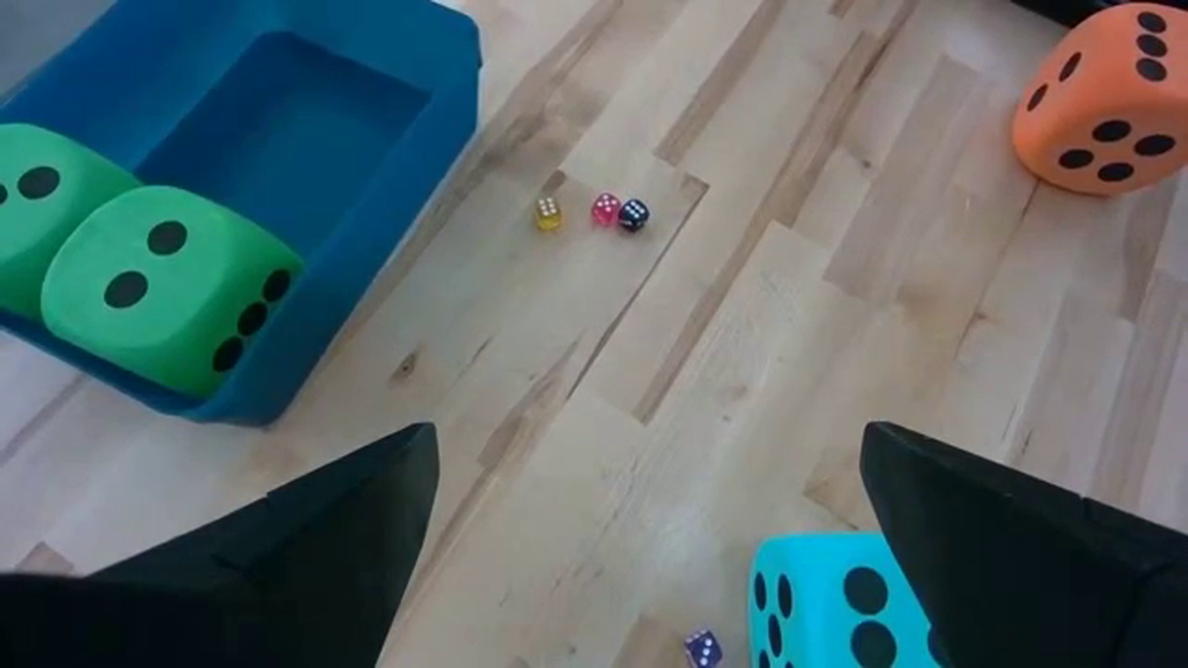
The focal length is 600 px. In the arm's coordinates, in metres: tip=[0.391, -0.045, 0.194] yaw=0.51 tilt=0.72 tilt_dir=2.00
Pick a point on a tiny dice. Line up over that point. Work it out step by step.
Tiny dice: at (698, 641)
Going straight down, the gripper lands at: (593, 525)
Offset right in the image: about 0.050 m
Offset up in the image: about -0.053 m
Image right, in the arm's axes = (cos(yaw), sin(yaw)) = (cos(0.51), sin(0.51)) = (0.873, 0.488)
Image up, in the arm's axes = (-sin(yaw), cos(yaw)) = (-0.488, 0.873)
Move = offset right * image right + offset up * image up = 0.050 * (0.873, 0.488) + (-0.053) * (-0.488, 0.873) = (0.070, -0.022) m
Goal = tip + move = (0.391, -0.045) + (0.070, -0.022) = (0.461, -0.067) m
Distance to move = sqrt(0.070^2 + (-0.022)^2) = 0.073 m
Lined up to begin with (within 0.02 m)? 0.073 >= 0.02, so no
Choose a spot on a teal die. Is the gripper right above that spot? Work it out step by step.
Teal die: at (836, 615)
Going straight down, the gripper lands at: (593, 525)
Offset right in the image: about 0.086 m
Offset up in the image: about -0.038 m
Image right, in the arm's axes = (cos(yaw), sin(yaw)) = (cos(0.51), sin(0.51)) = (0.873, 0.488)
Image up, in the arm's axes = (-sin(yaw), cos(yaw)) = (-0.488, 0.873)
Move = offset right * image right + offset up * image up = 0.086 * (0.873, 0.488) + (-0.038) * (-0.488, 0.873) = (0.094, 0.009) m
Goal = tip + move = (0.391, -0.045) + (0.094, 0.009) = (0.485, -0.036) m
Distance to move = sqrt(0.094^2 + 0.009^2) = 0.094 m
Lined up (within 0.02 m)? 0.094 >= 0.02, so no
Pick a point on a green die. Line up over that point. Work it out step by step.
Green die: at (171, 275)
Going straight down, the gripper lands at: (593, 525)
Offset right in the image: about -0.184 m
Offset up in the image: about 0.096 m
Image right, in the arm's axes = (cos(yaw), sin(yaw)) = (cos(0.51), sin(0.51)) = (0.873, 0.488)
Image up, in the arm's axes = (-sin(yaw), cos(yaw)) = (-0.488, 0.873)
Move = offset right * image right + offset up * image up = -0.184 * (0.873, 0.488) + 0.096 * (-0.488, 0.873) = (-0.207, -0.006) m
Goal = tip + move = (0.391, -0.045) + (-0.207, -0.006) = (0.184, -0.051) m
Distance to move = sqrt((-0.207)^2 + (-0.006)^2) = 0.207 m
Lined up to begin with (within 0.02 m)? 0.207 >= 0.02, so no
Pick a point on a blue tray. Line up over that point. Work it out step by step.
Blue tray: at (283, 104)
Going straight down, the gripper lands at: (593, 525)
Offset right in the image: about -0.200 m
Offset up in the image: about 0.259 m
Image right, in the arm's axes = (cos(yaw), sin(yaw)) = (cos(0.51), sin(0.51)) = (0.873, 0.488)
Image up, in the arm's axes = (-sin(yaw), cos(yaw)) = (-0.488, 0.873)
Move = offset right * image right + offset up * image up = -0.200 * (0.873, 0.488) + 0.259 * (-0.488, 0.873) = (-0.301, 0.129) m
Goal = tip + move = (0.391, -0.045) + (-0.301, 0.129) = (0.090, 0.084) m
Distance to move = sqrt((-0.301)^2 + 0.129^2) = 0.327 m
Lined up to begin with (within 0.02 m)? 0.327 >= 0.02, so no
